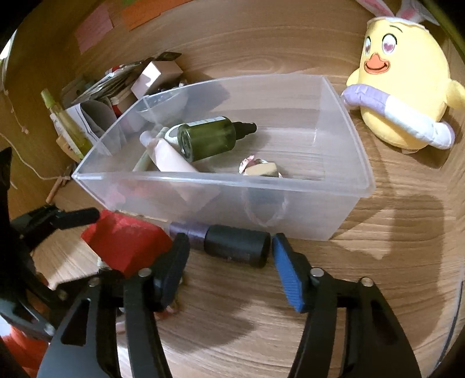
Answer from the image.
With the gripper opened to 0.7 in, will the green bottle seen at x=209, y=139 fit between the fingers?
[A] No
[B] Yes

A

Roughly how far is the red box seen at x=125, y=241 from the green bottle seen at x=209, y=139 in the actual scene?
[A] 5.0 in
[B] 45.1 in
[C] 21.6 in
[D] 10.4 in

A

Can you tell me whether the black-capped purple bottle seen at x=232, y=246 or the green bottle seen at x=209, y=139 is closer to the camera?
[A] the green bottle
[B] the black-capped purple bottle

B

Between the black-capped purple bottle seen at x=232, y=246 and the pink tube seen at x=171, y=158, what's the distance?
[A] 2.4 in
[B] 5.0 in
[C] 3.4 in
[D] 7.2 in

B

